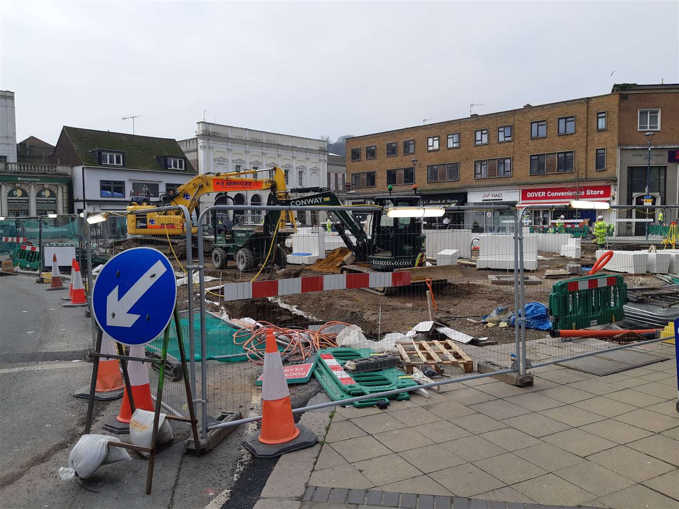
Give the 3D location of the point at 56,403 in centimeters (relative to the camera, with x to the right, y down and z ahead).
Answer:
(-321, 169, 558)

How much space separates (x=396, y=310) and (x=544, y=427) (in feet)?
20.0

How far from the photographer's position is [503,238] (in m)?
17.8

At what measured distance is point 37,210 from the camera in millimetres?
43969

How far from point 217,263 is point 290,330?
44.7 ft

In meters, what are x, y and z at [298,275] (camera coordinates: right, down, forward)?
(-1.16, 0.59, 13.79)

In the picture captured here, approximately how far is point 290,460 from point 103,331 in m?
1.89

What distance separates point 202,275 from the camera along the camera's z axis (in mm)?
4129

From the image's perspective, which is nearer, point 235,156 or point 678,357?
point 678,357

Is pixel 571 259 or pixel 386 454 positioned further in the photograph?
pixel 571 259

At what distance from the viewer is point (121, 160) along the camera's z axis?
47.2 m

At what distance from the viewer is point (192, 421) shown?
4070 mm

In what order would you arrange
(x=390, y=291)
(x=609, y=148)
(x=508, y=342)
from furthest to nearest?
(x=609, y=148)
(x=390, y=291)
(x=508, y=342)

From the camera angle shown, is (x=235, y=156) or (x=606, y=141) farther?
(x=235, y=156)

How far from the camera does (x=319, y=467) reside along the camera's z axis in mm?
3898

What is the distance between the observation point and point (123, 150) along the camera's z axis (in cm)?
4800

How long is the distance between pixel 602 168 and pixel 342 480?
136 ft

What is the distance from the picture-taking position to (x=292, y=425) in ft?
14.3

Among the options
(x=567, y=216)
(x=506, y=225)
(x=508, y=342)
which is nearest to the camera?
(x=508, y=342)

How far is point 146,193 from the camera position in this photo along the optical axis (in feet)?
74.4

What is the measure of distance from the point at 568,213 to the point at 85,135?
43.3 m

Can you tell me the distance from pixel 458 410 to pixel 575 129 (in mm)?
41178

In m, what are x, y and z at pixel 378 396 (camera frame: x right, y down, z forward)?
(0.40, 1.46, 5.04)
